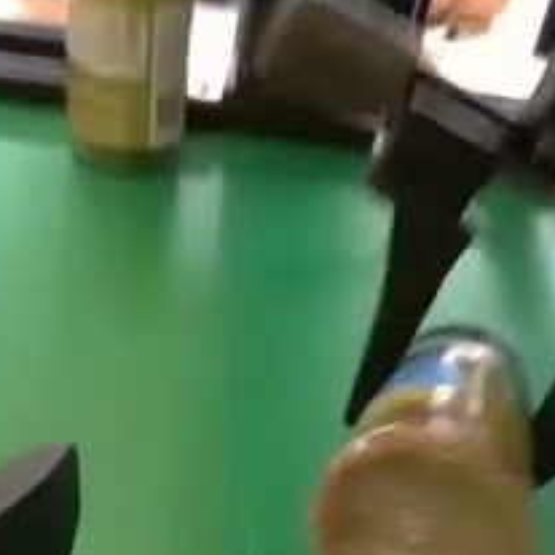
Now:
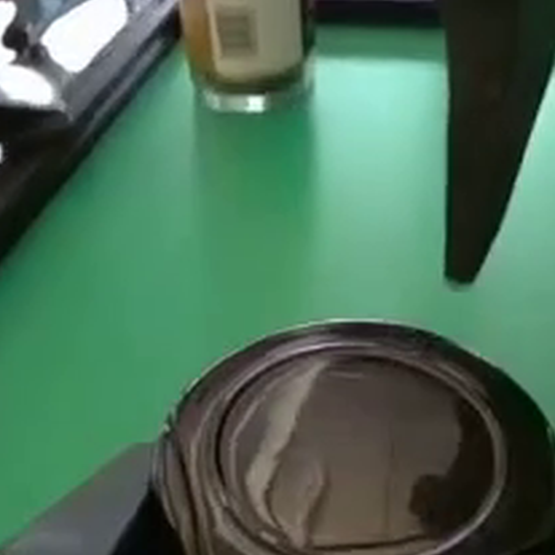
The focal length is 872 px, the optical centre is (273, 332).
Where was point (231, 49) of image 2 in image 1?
out of view
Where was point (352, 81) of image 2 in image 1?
out of view
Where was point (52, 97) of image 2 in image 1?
out of view
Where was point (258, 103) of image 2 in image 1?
out of view
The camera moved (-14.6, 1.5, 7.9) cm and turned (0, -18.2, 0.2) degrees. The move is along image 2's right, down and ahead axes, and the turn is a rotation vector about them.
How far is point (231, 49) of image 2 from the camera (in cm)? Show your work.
In image 1: out of view, so can't triangulate
Depth by eye ≈ 36.0 cm
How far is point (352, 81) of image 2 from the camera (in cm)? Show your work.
In image 1: out of view, so can't triangulate
Depth by eye ≈ 38.9 cm
